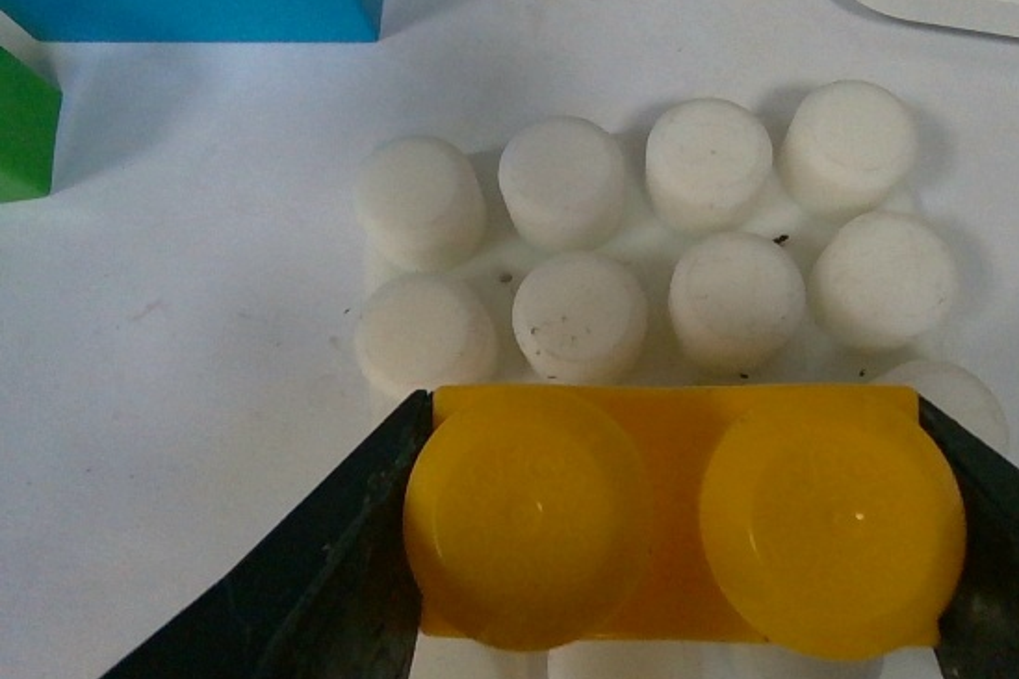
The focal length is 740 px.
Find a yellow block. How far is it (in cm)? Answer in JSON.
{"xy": [789, 516], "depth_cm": 7.1}
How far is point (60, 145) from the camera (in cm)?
18.5
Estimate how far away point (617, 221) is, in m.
0.162
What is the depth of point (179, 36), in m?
0.192
